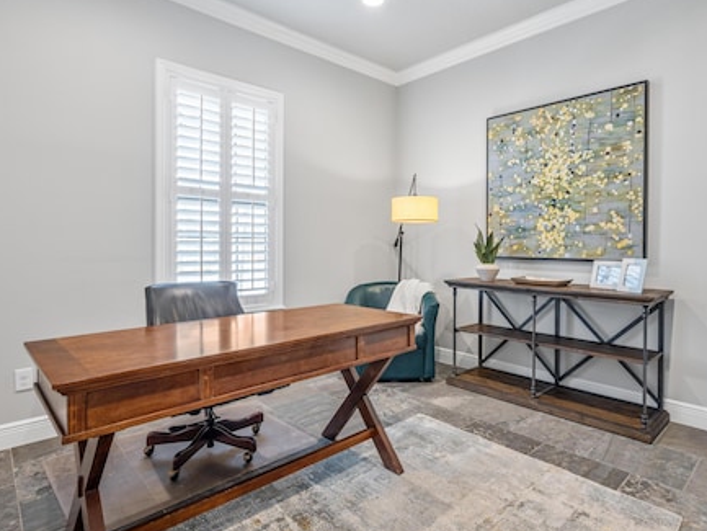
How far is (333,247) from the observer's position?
4.35 meters

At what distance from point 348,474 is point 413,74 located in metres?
3.90

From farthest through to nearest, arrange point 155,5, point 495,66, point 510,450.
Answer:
point 495,66 → point 155,5 → point 510,450

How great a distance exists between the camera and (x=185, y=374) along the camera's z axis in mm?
1558

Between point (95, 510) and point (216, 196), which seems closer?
point (95, 510)

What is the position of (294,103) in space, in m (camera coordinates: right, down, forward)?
(-0.52, -1.48, 3.98)

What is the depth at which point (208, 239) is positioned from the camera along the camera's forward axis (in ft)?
11.5

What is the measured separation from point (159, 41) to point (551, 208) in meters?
3.23

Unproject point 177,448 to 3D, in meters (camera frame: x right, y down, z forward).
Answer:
(-1.03, 1.07, 2.71)

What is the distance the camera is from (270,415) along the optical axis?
3.16 meters

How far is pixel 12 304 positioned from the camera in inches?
109

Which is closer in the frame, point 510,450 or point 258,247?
point 510,450

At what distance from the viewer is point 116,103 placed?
10.0 feet

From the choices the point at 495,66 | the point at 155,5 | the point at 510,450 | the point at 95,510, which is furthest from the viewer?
the point at 495,66

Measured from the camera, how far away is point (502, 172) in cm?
379

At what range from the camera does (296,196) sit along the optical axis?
4.05 meters

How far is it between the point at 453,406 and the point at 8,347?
2.89 metres

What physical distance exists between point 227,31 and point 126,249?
1.90 meters

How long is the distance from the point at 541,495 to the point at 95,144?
3.35 metres

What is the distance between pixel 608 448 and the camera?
2557 mm

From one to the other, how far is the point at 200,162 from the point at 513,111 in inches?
104

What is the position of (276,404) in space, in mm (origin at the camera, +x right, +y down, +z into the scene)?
(-560, 1027, 3374)
